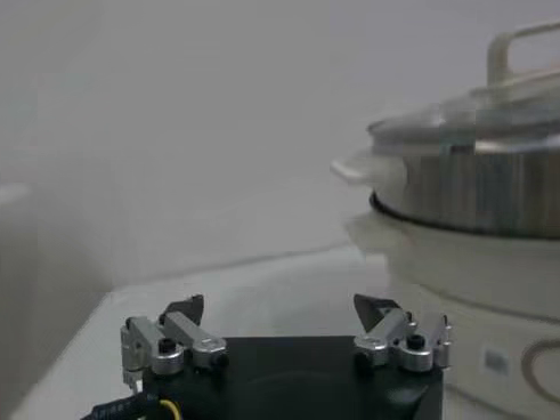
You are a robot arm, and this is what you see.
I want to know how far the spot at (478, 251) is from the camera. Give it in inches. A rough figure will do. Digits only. 10
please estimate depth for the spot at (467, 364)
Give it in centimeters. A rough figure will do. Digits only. 29
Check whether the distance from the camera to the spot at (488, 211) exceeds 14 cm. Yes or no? yes
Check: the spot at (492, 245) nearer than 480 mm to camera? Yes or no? yes
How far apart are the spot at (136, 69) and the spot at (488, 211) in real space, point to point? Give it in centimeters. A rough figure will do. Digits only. 53
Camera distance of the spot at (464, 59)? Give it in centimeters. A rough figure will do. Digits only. 62
